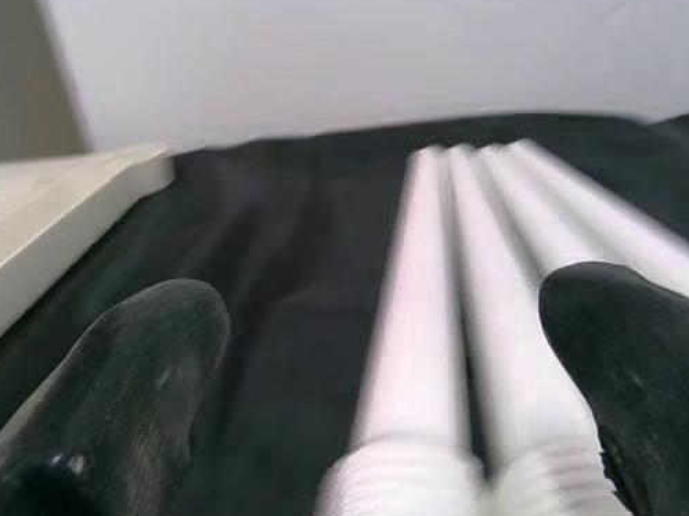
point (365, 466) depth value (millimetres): 144
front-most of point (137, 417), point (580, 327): point (137, 417)
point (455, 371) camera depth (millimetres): 189
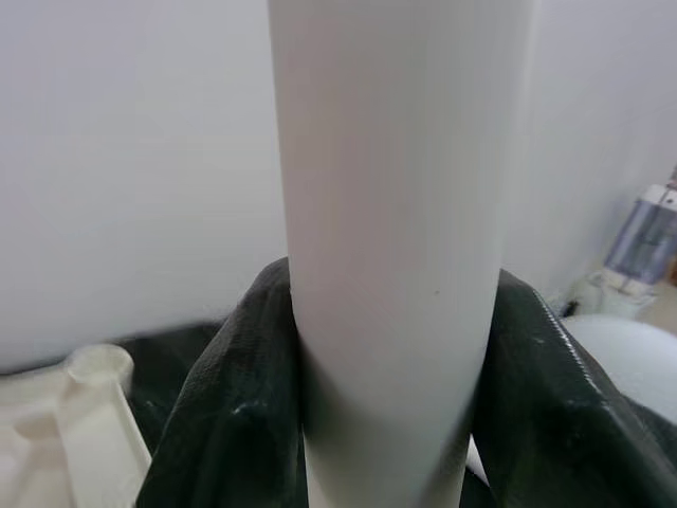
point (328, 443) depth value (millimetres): 70
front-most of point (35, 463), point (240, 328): point (240, 328)
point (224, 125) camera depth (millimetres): 443
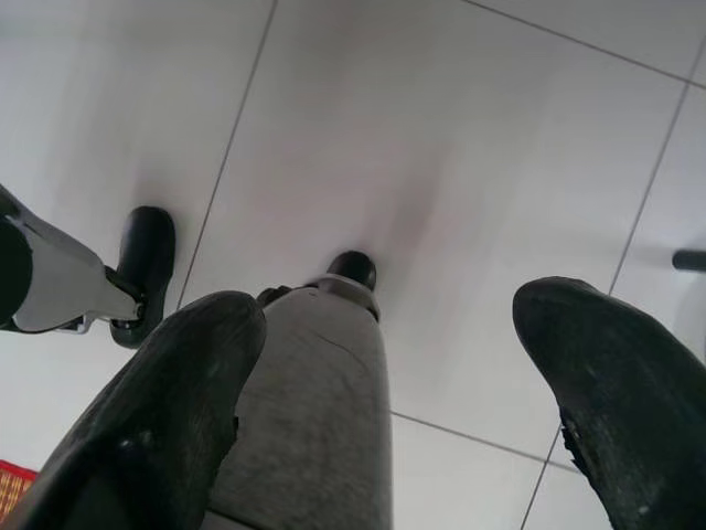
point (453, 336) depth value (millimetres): 585
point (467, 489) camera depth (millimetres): 612
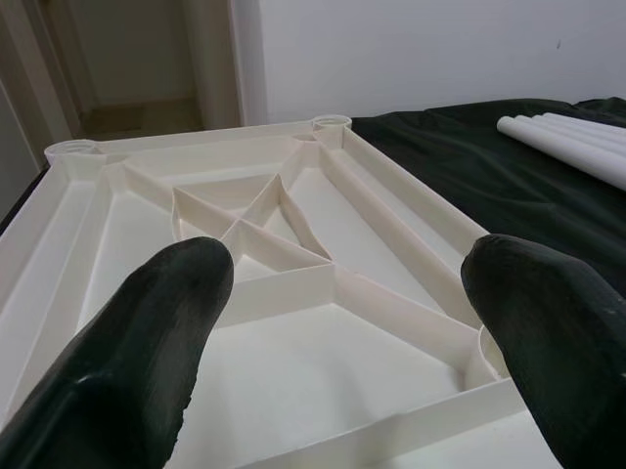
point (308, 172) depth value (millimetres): 436
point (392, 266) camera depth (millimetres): 298
